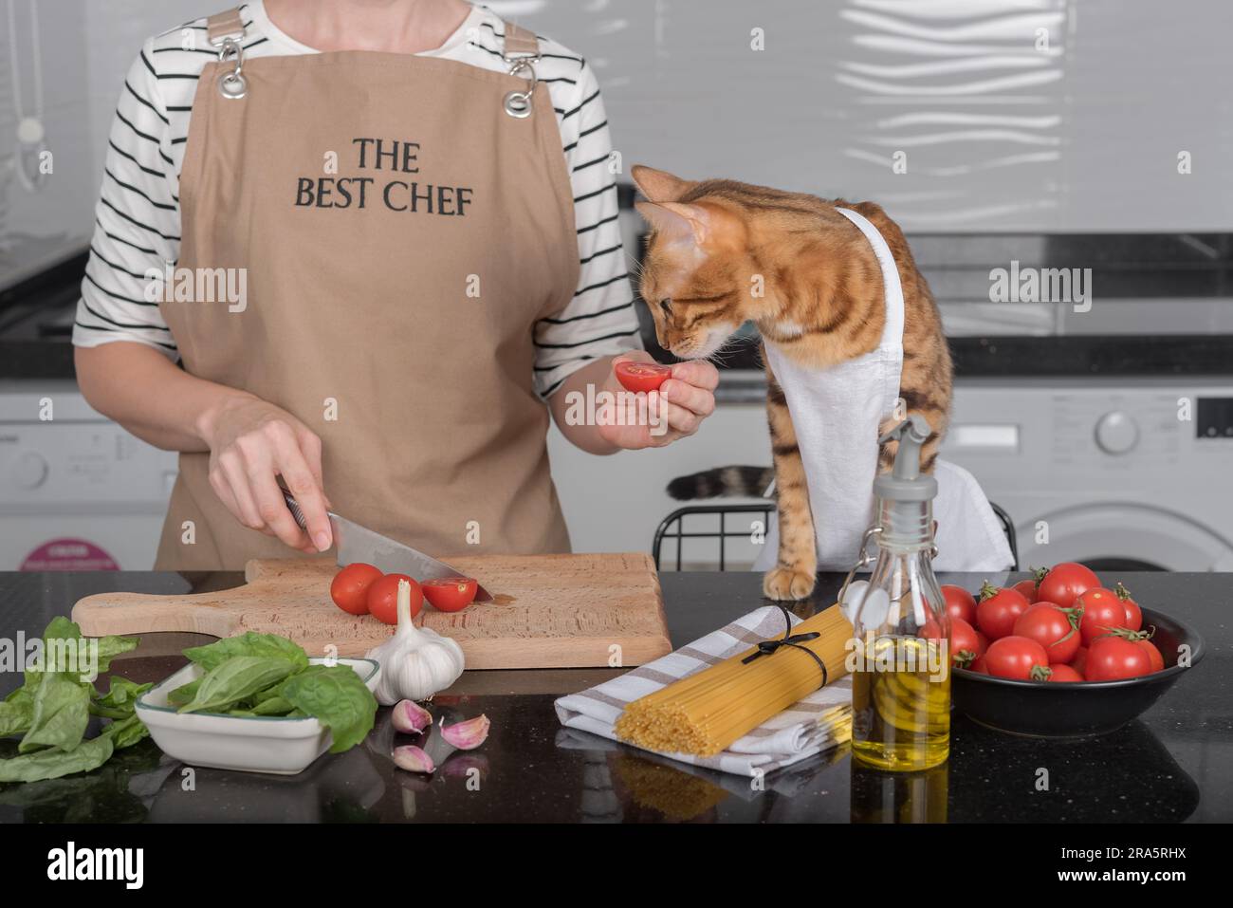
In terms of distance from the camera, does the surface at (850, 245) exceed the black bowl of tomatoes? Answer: Yes.
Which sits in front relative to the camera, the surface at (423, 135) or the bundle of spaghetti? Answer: The bundle of spaghetti.
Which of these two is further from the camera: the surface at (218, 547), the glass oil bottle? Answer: The surface at (218, 547).
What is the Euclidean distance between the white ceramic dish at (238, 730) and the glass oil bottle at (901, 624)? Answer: 0.49 metres.
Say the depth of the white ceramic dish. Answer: 1.42 metres.
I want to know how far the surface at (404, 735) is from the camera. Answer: 1.53 metres.
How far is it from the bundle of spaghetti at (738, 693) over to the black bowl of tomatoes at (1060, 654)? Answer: 0.25 metres.
